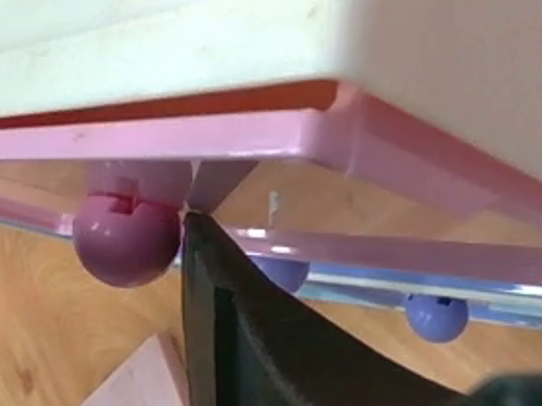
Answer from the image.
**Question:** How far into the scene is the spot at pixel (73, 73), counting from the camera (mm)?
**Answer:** 99mm

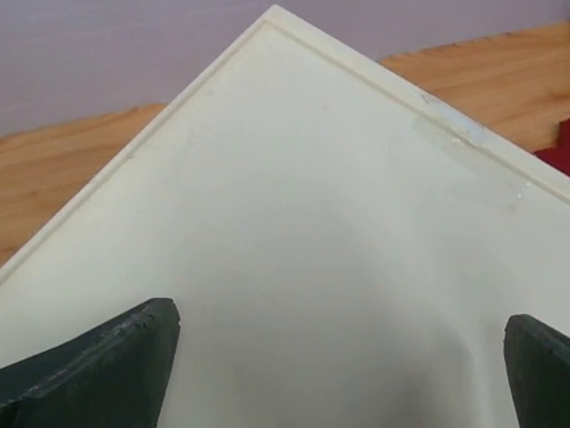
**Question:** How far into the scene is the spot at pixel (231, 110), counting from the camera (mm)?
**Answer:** 189mm

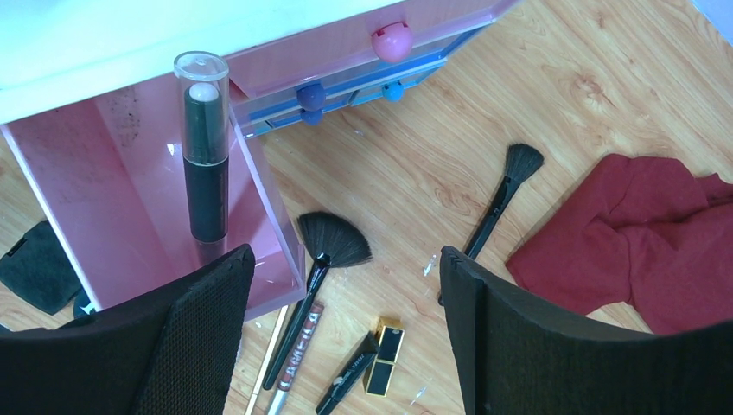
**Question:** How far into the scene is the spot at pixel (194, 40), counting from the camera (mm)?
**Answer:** 123mm

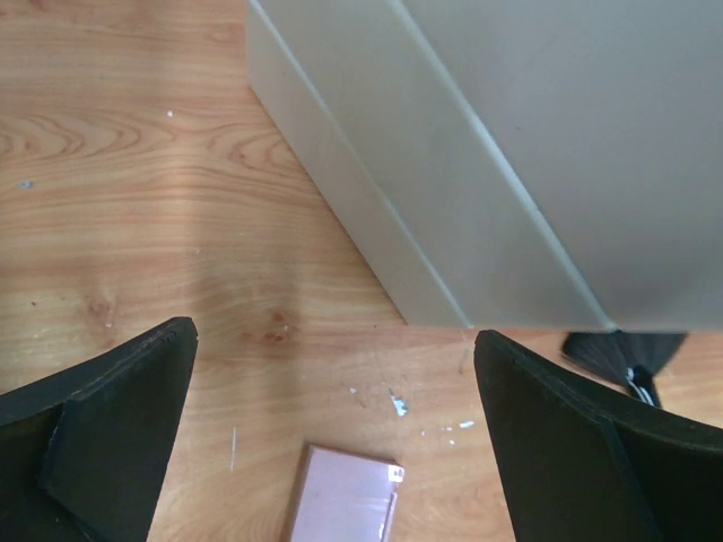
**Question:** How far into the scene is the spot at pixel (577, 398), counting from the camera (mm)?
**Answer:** 93mm

